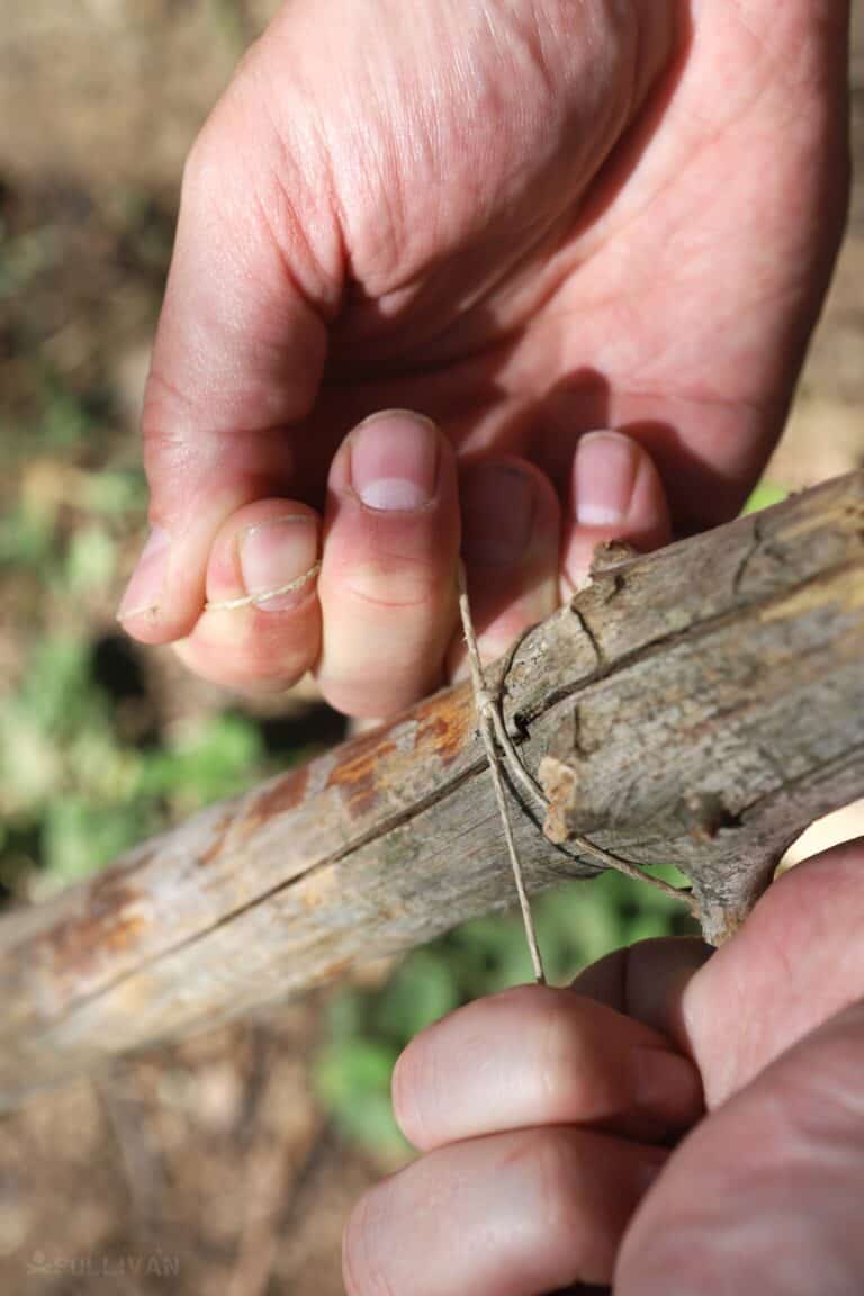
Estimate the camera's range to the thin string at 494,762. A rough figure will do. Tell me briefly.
The depth of the thin string at 494,762 is 22 centimeters.

